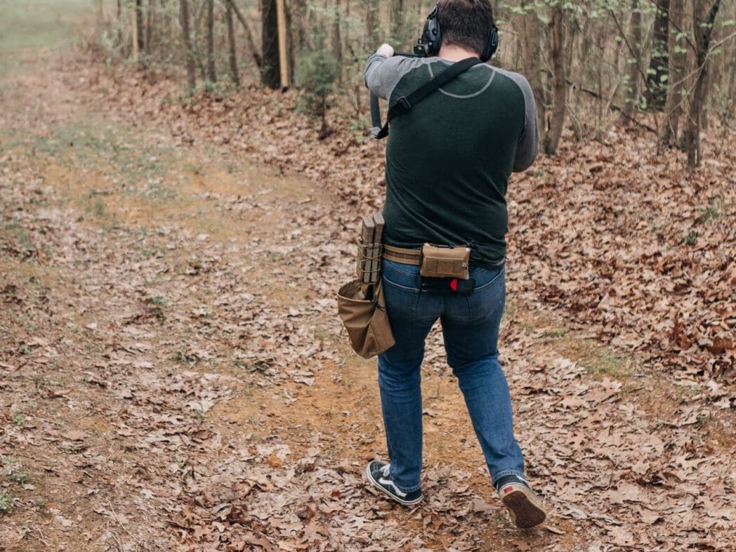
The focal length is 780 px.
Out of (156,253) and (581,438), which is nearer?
(581,438)

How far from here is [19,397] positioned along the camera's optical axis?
211 inches

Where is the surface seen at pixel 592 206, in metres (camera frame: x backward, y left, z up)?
(-9.50, -2.74, 0.86)

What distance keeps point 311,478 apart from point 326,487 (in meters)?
0.16

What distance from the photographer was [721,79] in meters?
16.4

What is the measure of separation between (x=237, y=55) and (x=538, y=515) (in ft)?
66.4

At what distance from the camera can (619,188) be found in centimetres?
992

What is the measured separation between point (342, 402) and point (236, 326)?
5.90 ft

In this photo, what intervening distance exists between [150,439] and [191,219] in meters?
6.02

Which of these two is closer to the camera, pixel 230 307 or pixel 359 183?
pixel 230 307

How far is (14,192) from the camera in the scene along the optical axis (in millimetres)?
12021

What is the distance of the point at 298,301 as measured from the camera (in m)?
8.19

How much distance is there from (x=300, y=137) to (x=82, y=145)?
434 cm

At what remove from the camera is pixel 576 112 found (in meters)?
12.9

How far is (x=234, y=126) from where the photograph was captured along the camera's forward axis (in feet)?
54.0

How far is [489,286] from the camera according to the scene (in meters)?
3.99

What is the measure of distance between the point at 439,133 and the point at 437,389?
307 centimetres

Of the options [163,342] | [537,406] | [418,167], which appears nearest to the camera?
[418,167]

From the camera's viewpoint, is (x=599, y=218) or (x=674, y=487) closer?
(x=674, y=487)

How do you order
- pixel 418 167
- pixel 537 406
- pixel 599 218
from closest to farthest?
1. pixel 418 167
2. pixel 537 406
3. pixel 599 218

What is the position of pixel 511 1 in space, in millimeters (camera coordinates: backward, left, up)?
(-11421, -2129, 4077)

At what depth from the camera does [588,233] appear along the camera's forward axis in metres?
8.77

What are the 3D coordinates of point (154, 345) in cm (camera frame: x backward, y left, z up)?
(-694, 187, -61)
